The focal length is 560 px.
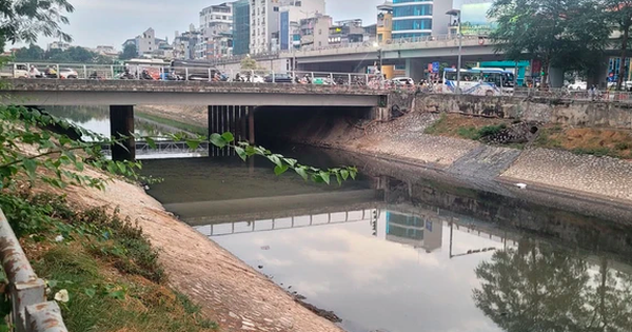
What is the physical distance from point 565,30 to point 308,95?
849 inches

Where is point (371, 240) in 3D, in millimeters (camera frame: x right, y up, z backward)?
(2182, -2950, -22031)

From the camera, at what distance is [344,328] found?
44.7 feet

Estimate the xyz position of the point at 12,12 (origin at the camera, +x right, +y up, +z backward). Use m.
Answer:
(-14.54, 7.36, -26.72)

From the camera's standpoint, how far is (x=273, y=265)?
18422 millimetres

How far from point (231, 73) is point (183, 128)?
22.4m

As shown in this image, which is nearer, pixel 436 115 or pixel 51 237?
pixel 51 237

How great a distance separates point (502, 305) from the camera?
1592cm

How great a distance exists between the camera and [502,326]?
14.5 meters

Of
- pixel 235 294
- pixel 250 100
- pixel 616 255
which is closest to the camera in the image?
pixel 235 294

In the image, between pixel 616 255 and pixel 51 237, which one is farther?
pixel 616 255

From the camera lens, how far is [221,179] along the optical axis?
3469 centimetres

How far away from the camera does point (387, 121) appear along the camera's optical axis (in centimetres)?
4969

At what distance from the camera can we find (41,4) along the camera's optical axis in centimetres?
2738

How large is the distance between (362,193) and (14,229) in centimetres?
2733

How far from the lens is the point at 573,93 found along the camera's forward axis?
1521 inches

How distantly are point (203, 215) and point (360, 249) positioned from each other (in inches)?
327

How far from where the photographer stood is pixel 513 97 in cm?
4212

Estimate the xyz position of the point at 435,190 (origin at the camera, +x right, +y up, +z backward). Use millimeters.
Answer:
(7078, -1434, -33062)

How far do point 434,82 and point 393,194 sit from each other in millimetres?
32046

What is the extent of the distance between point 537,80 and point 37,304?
225ft

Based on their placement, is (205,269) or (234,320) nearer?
(234,320)

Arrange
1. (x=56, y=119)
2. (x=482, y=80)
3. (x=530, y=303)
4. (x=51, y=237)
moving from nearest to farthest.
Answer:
(x=56, y=119) < (x=51, y=237) < (x=530, y=303) < (x=482, y=80)
